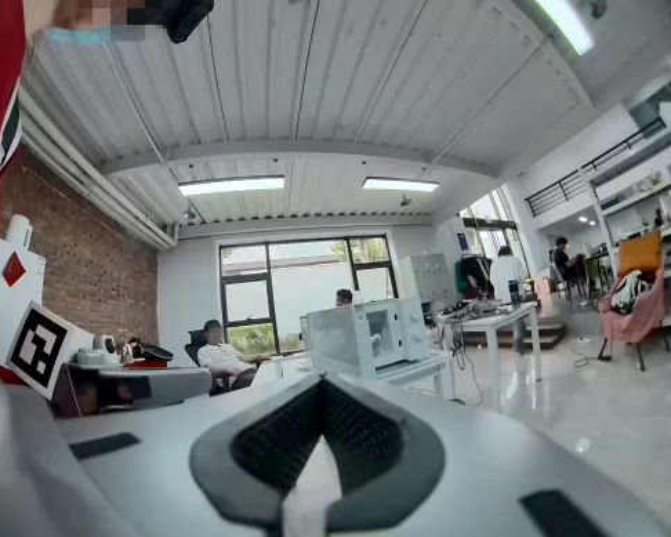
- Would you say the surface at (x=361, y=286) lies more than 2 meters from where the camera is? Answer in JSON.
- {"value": true}
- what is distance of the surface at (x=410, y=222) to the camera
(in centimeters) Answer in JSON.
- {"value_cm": 439.2}
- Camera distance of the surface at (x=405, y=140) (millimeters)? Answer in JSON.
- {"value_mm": 2260}
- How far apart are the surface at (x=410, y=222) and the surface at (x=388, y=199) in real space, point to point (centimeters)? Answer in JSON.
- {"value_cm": 100.9}
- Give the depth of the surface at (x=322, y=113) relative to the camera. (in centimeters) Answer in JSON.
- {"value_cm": 176.7}
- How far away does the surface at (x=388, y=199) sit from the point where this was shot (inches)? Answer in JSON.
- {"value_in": 145.0}
